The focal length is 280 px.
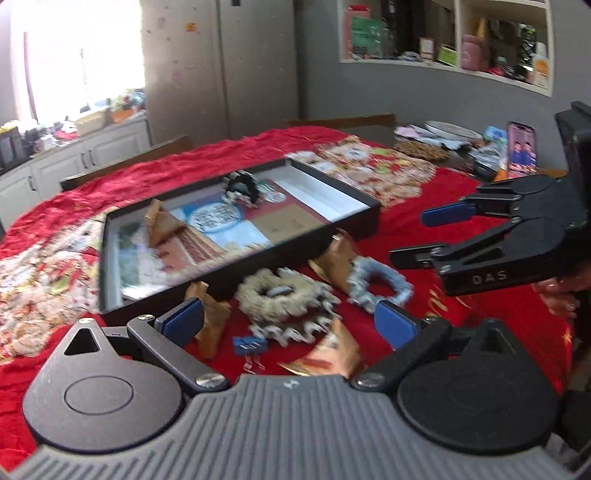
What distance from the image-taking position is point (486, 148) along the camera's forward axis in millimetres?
634

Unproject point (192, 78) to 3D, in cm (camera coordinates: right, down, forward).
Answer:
(-53.1, -83.4, 122.3)

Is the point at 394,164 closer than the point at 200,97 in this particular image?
Yes

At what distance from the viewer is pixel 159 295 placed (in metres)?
0.20

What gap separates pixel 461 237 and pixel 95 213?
602 mm

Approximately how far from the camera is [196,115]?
1.33 meters

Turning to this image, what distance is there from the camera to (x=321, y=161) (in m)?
0.55

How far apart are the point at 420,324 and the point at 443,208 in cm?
17.1

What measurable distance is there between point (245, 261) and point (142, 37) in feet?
4.73

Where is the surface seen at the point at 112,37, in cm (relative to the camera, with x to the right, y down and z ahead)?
(-137.2, -151.1, 133.9)

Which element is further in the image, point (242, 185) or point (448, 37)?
point (448, 37)

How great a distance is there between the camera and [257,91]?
56.77 inches

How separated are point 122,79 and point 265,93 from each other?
1184mm

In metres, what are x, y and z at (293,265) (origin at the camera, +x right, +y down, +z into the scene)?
(0.001, 0.031, 0.275)

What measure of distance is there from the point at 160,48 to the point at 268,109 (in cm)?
74.5

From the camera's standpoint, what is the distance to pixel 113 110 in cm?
148.5

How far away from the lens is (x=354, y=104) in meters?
1.30

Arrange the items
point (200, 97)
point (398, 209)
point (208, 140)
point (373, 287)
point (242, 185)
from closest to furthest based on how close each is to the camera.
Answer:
point (373, 287), point (398, 209), point (242, 185), point (200, 97), point (208, 140)

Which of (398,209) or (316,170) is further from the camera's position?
(316,170)

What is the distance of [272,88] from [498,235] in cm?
161.3

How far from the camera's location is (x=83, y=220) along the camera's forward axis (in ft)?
1.32

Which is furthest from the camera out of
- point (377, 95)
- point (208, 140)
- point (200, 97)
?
point (208, 140)

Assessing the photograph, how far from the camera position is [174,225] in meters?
0.33
